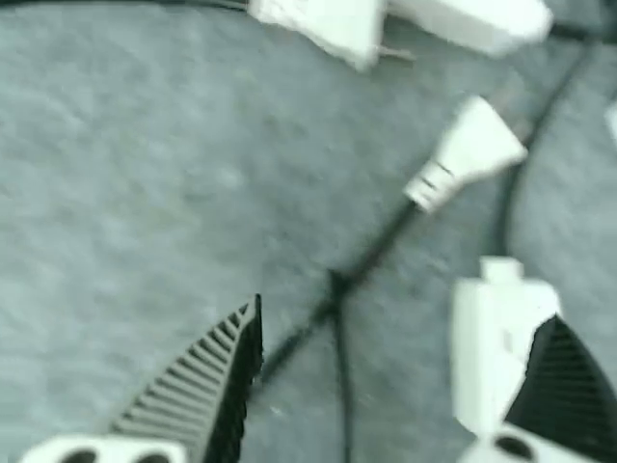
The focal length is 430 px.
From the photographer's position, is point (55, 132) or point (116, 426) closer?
point (116, 426)

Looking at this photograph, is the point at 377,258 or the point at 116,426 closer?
the point at 116,426

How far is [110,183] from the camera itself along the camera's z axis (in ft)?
0.459

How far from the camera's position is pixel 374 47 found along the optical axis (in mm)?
137

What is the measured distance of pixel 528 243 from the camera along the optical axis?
15.8cm

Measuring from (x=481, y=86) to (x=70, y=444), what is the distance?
0.157 meters

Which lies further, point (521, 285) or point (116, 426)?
point (521, 285)

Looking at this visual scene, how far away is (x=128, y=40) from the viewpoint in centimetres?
14.0

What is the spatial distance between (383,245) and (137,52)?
102 millimetres

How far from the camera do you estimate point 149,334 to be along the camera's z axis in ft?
0.465

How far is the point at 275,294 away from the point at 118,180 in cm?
6.3

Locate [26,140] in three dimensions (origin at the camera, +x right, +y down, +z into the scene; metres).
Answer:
(-0.088, -0.029, 0.137)

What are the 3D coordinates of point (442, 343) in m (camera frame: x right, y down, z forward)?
(0.048, 0.040, 0.154)

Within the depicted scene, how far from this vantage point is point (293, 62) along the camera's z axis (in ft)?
0.482

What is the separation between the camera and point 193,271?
0.143m

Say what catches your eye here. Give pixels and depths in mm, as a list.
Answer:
- socket block [494,338]: 137 mm
- loose plug [469,153]: 143 mm

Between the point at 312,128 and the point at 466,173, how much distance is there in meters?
0.053

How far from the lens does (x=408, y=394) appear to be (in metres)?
0.153
